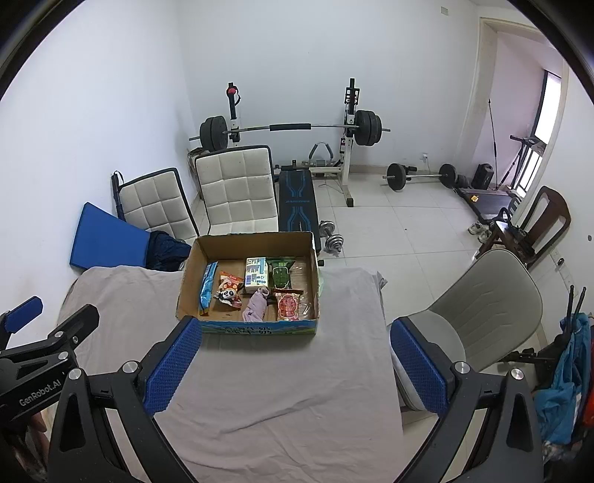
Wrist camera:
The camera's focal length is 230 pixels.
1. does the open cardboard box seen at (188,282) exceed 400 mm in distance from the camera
Yes.
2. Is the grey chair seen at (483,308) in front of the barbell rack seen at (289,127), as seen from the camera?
Yes.
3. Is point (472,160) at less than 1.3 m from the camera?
No.
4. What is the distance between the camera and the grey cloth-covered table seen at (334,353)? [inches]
It's 19.9 in away.
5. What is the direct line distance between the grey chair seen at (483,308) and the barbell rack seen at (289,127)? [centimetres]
174.2 cm
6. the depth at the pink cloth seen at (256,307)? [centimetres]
About 55.1 cm from the camera.
